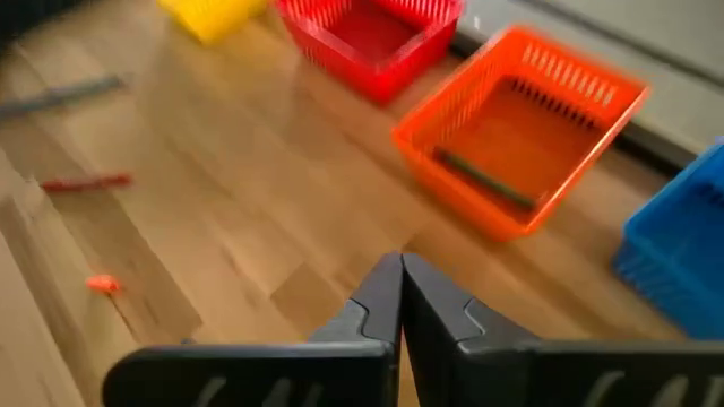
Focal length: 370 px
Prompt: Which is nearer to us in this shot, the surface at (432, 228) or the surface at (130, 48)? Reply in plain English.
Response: Comparing the surface at (432, 228) with the surface at (130, 48), the nearer to the camera is the surface at (432, 228).

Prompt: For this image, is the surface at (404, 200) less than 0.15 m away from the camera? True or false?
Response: false

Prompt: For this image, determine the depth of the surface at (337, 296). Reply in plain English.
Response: The distance between the lens and the surface at (337, 296) is 0.261 m.

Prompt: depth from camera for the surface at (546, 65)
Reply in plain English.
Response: From the viewpoint of this photo, the surface at (546, 65) is 0.295 m away.

